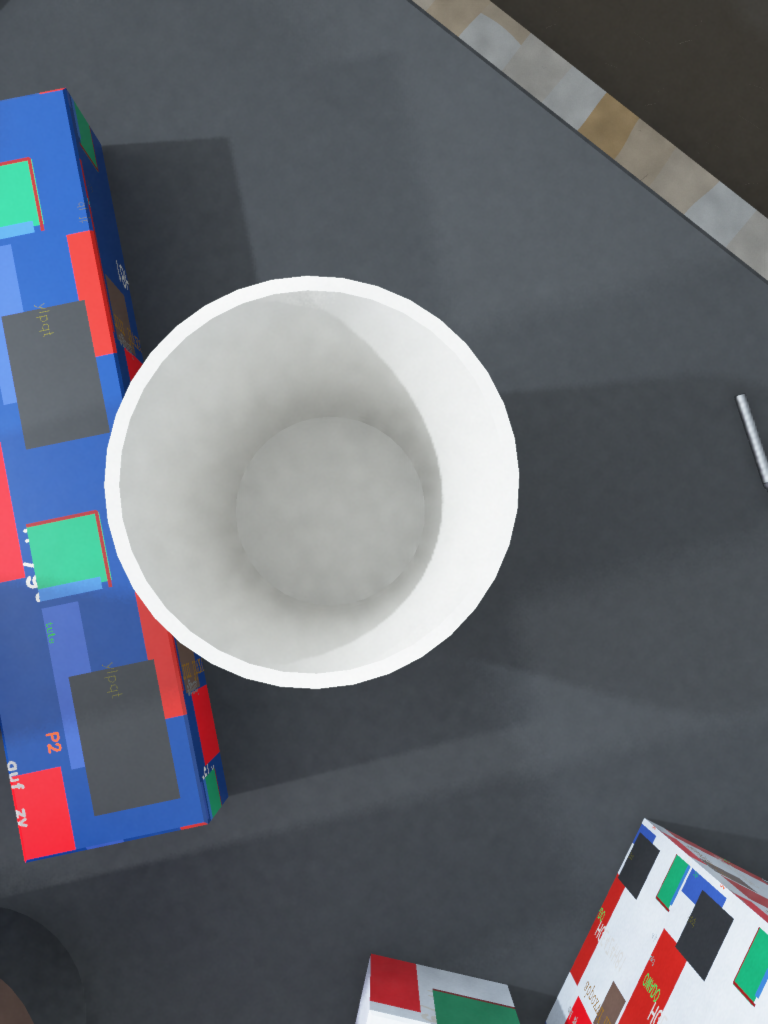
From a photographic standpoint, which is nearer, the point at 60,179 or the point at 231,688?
the point at 60,179

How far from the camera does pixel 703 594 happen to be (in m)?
0.322

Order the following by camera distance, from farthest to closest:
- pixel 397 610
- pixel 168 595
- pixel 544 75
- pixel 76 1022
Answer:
pixel 544 75 → pixel 76 1022 → pixel 397 610 → pixel 168 595

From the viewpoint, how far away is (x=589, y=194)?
33.1 centimetres

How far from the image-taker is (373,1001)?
27.8 cm

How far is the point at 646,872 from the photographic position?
29.4 centimetres

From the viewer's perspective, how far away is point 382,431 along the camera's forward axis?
32.1 centimetres

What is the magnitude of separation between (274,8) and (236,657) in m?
0.208

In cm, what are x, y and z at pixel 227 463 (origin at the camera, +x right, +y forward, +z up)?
(-4.2, 30.3, 1.3)

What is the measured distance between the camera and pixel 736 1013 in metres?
0.211

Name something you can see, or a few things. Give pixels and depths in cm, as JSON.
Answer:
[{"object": "box", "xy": [64, 584], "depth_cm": 28.3}]

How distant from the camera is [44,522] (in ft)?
0.932

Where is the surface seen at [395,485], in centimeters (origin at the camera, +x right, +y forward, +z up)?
(0.3, 32.0, 0.8)

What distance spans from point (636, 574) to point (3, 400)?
0.591 ft

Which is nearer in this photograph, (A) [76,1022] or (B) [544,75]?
(A) [76,1022]

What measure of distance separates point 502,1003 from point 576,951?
0.030 m

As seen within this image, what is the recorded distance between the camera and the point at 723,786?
319mm

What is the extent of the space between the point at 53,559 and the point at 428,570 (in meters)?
0.095
